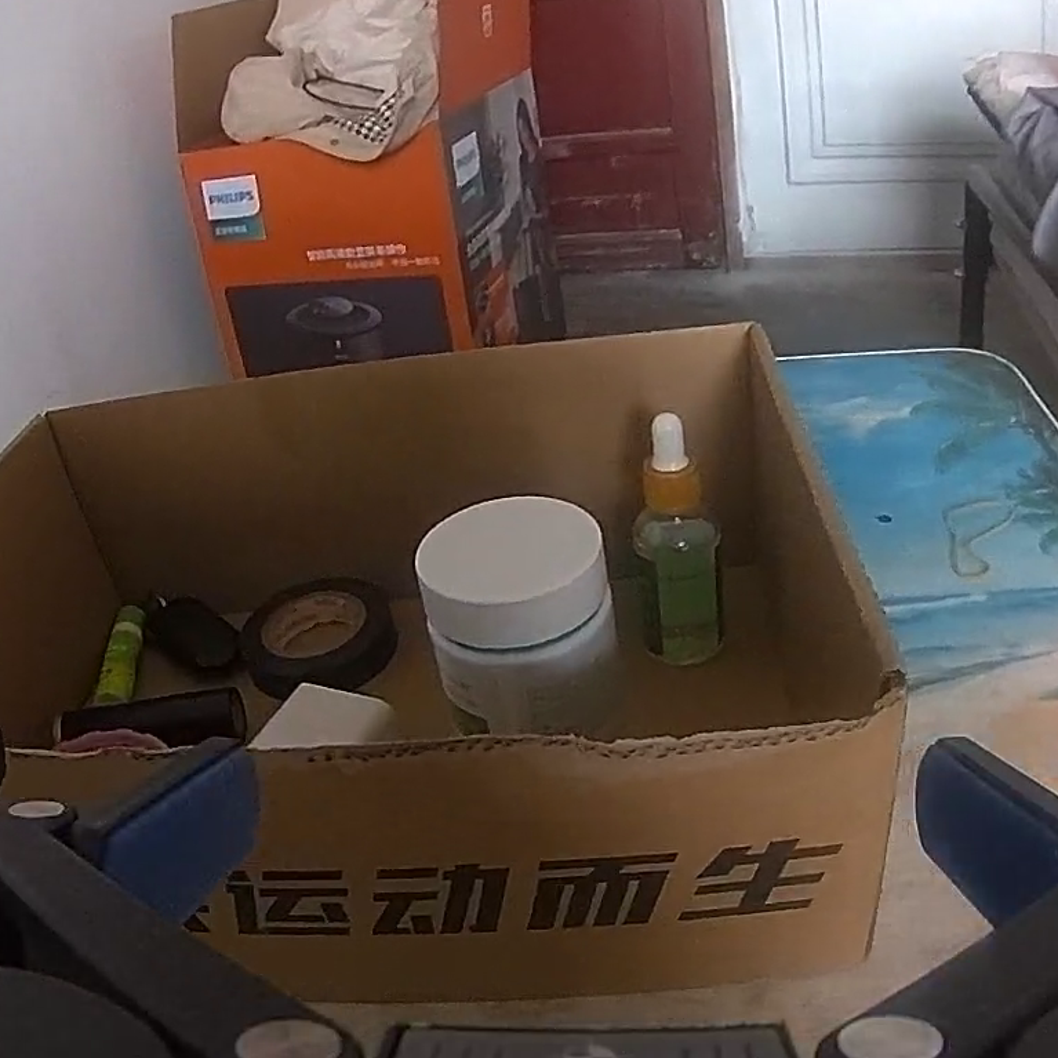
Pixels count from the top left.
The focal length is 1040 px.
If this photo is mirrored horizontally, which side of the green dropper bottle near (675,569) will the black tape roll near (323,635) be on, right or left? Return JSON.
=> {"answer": "right"}
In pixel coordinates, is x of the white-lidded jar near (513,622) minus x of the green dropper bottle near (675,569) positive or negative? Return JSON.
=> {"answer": "negative"}
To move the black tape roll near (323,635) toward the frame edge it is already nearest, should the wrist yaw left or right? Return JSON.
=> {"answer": "right"}
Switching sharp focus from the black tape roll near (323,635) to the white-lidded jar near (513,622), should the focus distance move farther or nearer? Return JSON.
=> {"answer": "nearer"}
